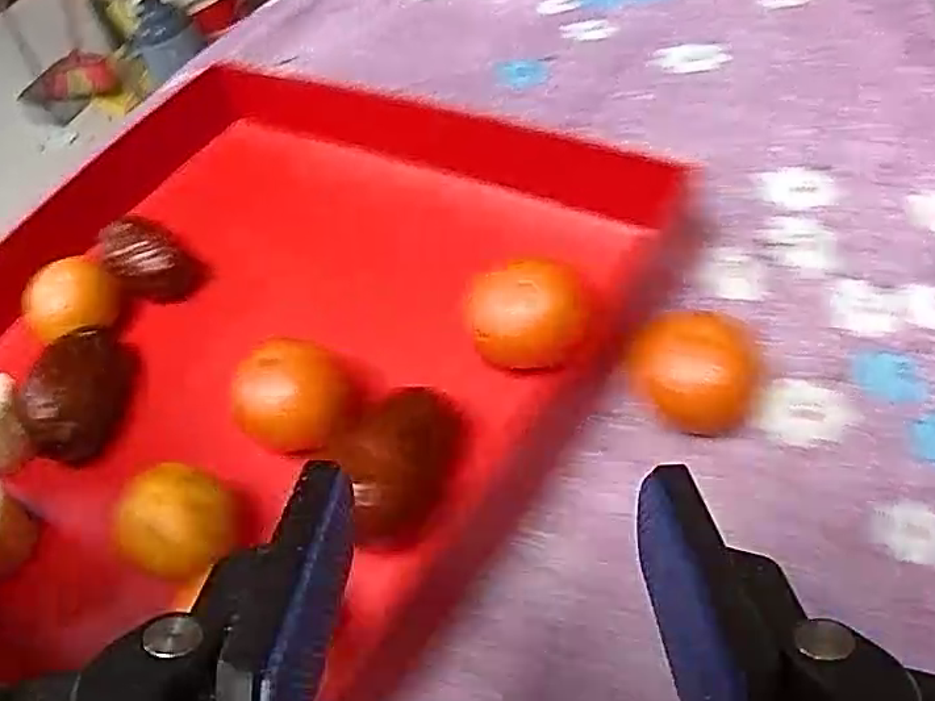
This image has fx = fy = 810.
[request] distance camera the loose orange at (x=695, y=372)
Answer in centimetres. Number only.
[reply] 19.5
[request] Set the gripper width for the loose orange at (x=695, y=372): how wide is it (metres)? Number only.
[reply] 0.034
